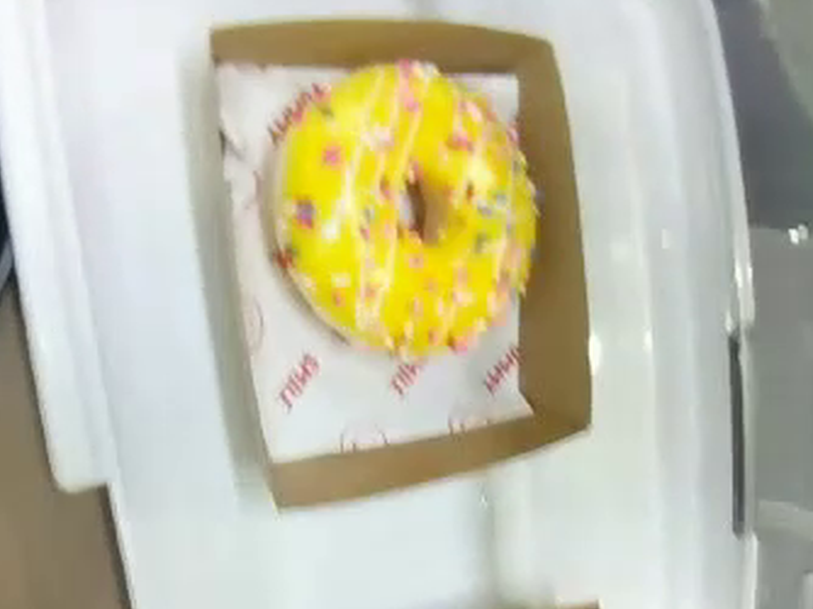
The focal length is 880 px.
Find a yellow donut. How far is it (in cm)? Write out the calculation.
Position in the image: (402, 220)
Opposite edges: (305, 110), (503, 308)
Apparent span = √((503 - 305)² + (308 - 110)²) = 280 px
Actual span ≈ 8.9 cm
Distance from the camera = focal length · actual span / apparent span = 880 · 8.9 / 280 = 28.0 cm
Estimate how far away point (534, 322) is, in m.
0.321
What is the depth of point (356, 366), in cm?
29.9
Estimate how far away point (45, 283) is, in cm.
23.5
